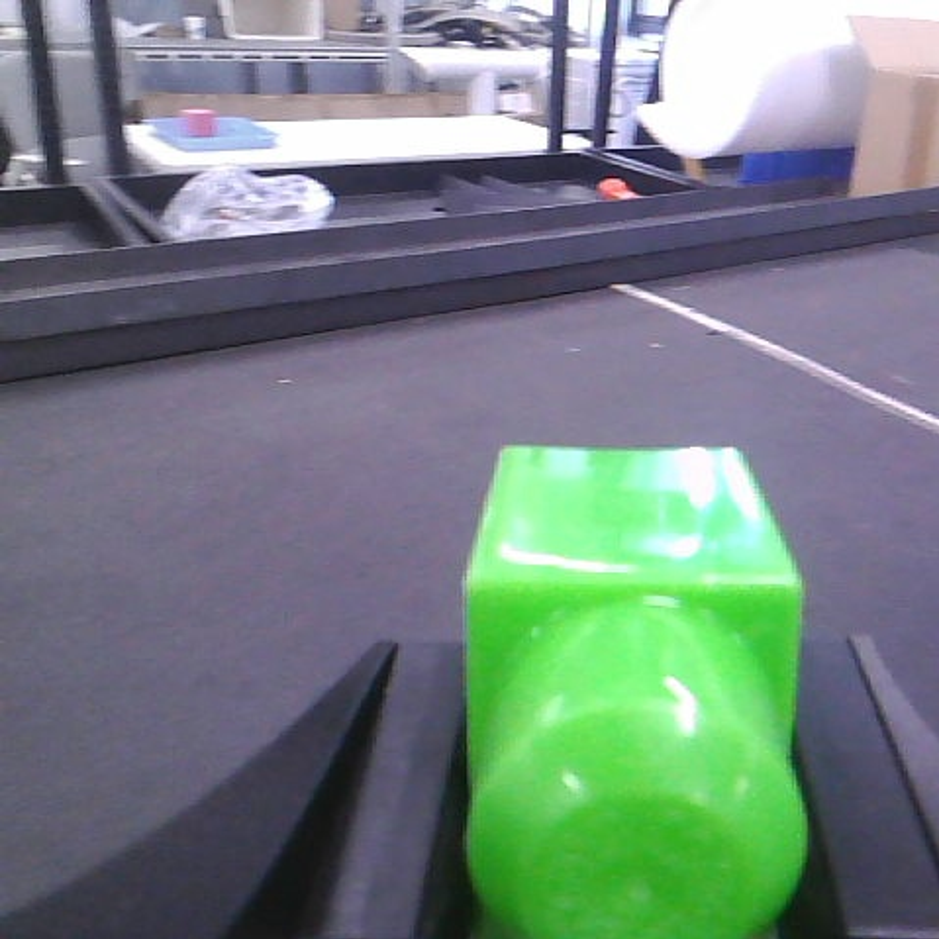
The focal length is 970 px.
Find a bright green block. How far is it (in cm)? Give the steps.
Position in the image: (634, 587)
Endpoints: (469, 693), (794, 693)
Apparent size = 794 - 469 = 325 px
Actual size: about 3.3 cm
Distance from the camera = focal length * actual size / apparent size = 970 * 3.3 / 325 = 9.8 cm
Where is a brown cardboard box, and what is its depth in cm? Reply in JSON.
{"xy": [938, 126], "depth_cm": 158.5}
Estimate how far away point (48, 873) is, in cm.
44.1
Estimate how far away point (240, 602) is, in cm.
63.5
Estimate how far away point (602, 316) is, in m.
1.20
